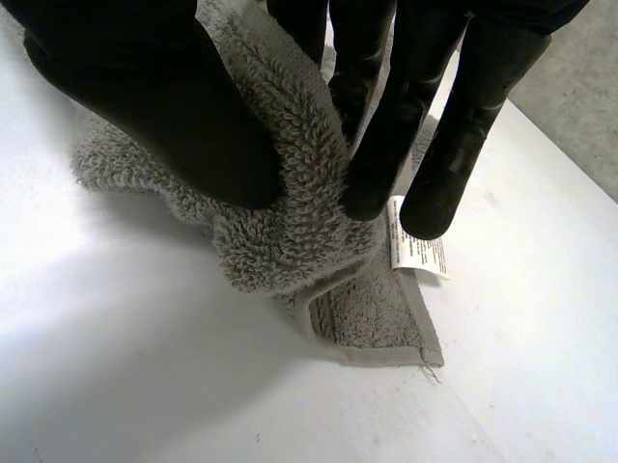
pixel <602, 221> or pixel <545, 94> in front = pixel <602, 221>
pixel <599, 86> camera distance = 0.541 m
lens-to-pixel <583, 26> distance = 0.537 m
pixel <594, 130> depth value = 0.556 m
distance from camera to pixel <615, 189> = 0.555 m
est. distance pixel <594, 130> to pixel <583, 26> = 0.148 m
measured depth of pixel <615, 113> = 0.534 m
